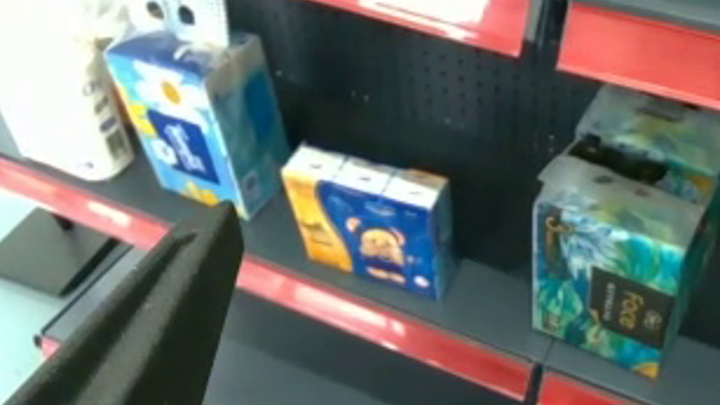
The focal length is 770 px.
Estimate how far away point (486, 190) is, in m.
0.884
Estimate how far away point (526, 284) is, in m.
0.798
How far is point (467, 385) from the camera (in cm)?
111.3
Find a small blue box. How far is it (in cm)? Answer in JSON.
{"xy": [193, 85], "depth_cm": 73.8}
